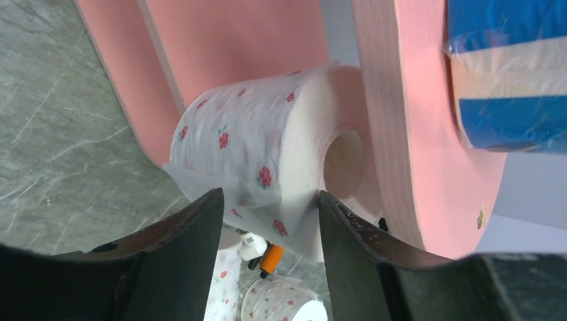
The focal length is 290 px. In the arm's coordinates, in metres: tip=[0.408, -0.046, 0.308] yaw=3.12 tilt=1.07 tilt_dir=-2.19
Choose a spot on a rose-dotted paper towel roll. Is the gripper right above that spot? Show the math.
Rose-dotted paper towel roll: at (278, 300)
Going straight down, the gripper lands at: (270, 196)
Gap right in the picture ≈ 0.229 m
Gap up in the picture ≈ -0.243 m
Picture right, in the arm's axes = (cos(yaw), sin(yaw)) = (cos(3.12), sin(3.12)) = (-1.000, 0.022)
Picture up, in the arm's axes = (-sin(yaw), cos(yaw)) = (-0.022, -1.000)
Move = gap right · picture right + gap up · picture up = 0.229 · (-1.000, 0.022) + (-0.243) · (-0.022, -1.000) = (-0.224, 0.248) m
Goal = tip + move = (0.408, -0.046) + (-0.224, 0.248) = (0.184, 0.202) m
Length of the move = √((-0.224)² + 0.248²) = 0.334 m
Lined up (within 0.02 m)? 0.334 ≥ 0.02, so no
